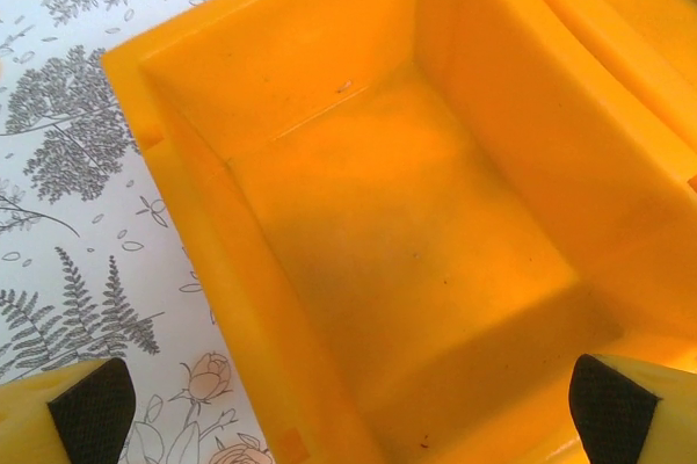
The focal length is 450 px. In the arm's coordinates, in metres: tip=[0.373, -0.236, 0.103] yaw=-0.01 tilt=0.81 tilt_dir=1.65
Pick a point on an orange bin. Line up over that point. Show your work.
Orange bin: at (434, 195)
Spot straight below the gripper: (371, 379)
Gap right in the image ≈ 0.029 m
Gap up in the image ≈ 0.072 m
Image right, in the arm's axes = (cos(yaw), sin(yaw)) = (cos(-0.01), sin(-0.01)) = (1.000, -0.010)
Image up, in the arm's axes = (-sin(yaw), cos(yaw)) = (0.010, 1.000)
Move = gap right * image right + gap up * image up = 0.029 * (1.000, -0.010) + 0.072 * (0.010, 1.000) = (0.030, 0.072) m
Target = tip + move = (0.373, -0.236) + (0.030, 0.072) = (0.403, -0.164) m
Distance to move = sqrt(0.030^2 + 0.072^2) = 0.078 m
Lined up to begin with (within 0.02 m)? 0.078 >= 0.02, so no
